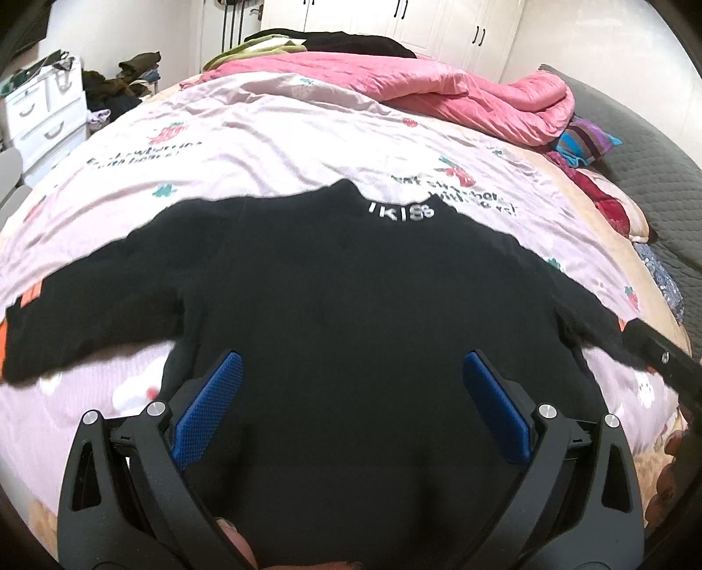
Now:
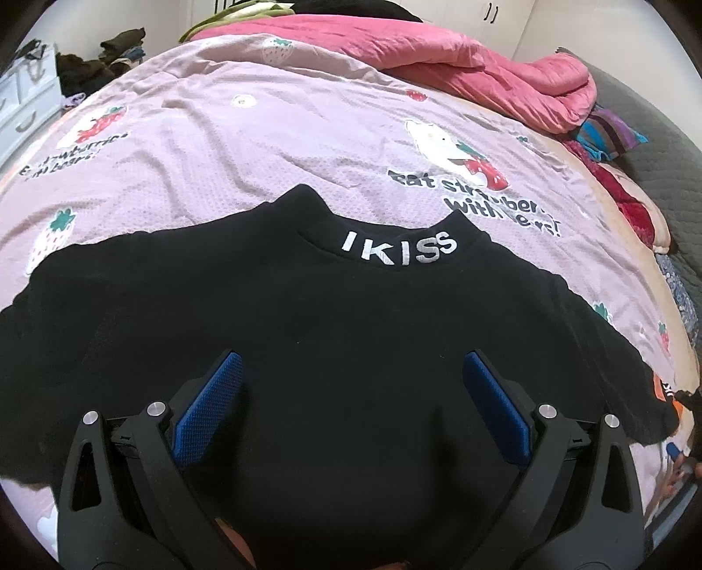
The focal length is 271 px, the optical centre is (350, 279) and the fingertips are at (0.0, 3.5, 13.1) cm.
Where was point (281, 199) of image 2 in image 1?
[334, 185]
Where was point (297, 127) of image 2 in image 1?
[329, 147]
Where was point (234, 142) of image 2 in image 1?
[290, 153]
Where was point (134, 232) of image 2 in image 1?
[244, 196]
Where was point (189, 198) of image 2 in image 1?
[273, 184]
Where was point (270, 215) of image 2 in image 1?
[328, 193]
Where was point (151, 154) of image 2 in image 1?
[234, 156]
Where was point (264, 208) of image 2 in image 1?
[324, 189]
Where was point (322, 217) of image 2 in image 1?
[356, 195]
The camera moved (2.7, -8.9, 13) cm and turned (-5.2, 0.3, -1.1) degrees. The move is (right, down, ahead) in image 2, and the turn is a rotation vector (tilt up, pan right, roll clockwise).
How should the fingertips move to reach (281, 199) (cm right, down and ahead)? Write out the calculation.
In image 1: (334, 185)
Lens distortion: small
Corrected for the turn = (334, 185) rotated by (5.2, -0.3, 1.1) degrees = (334, 156)
Parallax in x = 334 - 281 = 53 px
Pixels from centre = 334 - 350 = -16 px
Depth = (focal length · move right - pixels from centre · move ahead) / parallax = (271 · 2.7 - (-16) · 13) / 53 = (731.7 - (-208)) / 53 = 939.7 / 53 = 17.7 cm
Right of the camera ≈ -4.8 cm
Down from the camera ≈ -5.5 cm
From the fingertips = (right, down, depth) - fingertips = (-4.8, -5.5, 17.7) - (0.0, 3.5, 13.1) = (-4.8, -9.0, 4.6) cm
Would closing now pinch that exact spot? no
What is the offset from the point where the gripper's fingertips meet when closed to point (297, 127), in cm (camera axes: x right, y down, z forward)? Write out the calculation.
In image 1: (329, 147)
Lens distortion: too large to triangulate
Depth by eye ≈ 26.5 cm
Right of the camera ≈ -6.0 cm
Down from the camera ≈ -17.0 cm
From the fingertips = (right, down, depth) - fingertips = (-6.0, -17.0, 26.5) - (0.0, 3.5, 13.1) = (-6.0, -20.5, 13.4) cm
Would closing now pinch that exact spot? no
